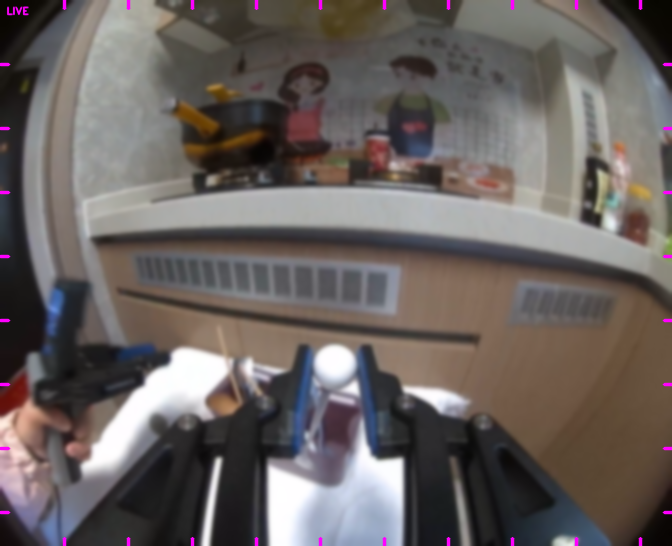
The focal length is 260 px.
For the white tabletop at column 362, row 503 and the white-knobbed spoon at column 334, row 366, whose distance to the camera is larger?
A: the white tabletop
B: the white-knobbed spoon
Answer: A
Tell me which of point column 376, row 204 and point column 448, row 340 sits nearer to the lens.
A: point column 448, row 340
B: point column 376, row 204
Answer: B
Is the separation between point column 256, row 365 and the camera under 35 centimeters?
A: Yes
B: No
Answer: B
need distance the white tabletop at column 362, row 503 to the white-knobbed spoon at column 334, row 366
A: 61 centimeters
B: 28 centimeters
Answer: B
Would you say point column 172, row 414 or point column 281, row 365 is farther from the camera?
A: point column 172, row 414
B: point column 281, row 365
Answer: B
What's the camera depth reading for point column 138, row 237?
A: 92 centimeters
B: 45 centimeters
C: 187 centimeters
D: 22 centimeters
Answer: B
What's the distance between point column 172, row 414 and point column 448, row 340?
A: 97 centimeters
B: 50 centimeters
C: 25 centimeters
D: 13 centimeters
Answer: B
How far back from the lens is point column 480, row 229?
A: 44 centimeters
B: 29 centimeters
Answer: B
